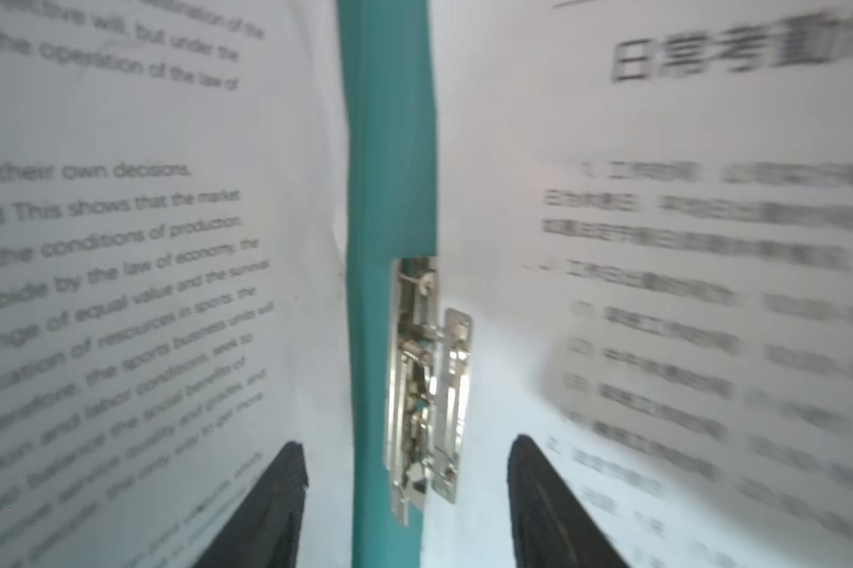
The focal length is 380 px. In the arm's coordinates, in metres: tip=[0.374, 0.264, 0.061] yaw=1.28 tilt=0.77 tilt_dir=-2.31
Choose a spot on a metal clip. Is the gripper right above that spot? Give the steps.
Metal clip: at (430, 350)
Going straight down, the gripper lands at: (477, 391)
Gap right in the image ≈ -0.019 m
Gap up in the image ≈ 0.009 m
Image right, in the arm's axes = (cos(yaw), sin(yaw)) = (cos(1.28), sin(1.28)) = (0.287, 0.958)
Image up, in the arm's axes = (-sin(yaw), cos(yaw)) = (-0.958, 0.287)
Move = gap right × image right + gap up × image up = -0.019 × (0.287, 0.958) + 0.009 × (-0.958, 0.287) = (-0.014, -0.016) m
Target = tip + move = (0.374, 0.264) + (-0.014, -0.016) = (0.360, 0.248) m
Length of the move = √((-0.014)² + (-0.016)²) = 0.021 m
Lined up (within 0.02 m)? 0.021 ≥ 0.02, so no
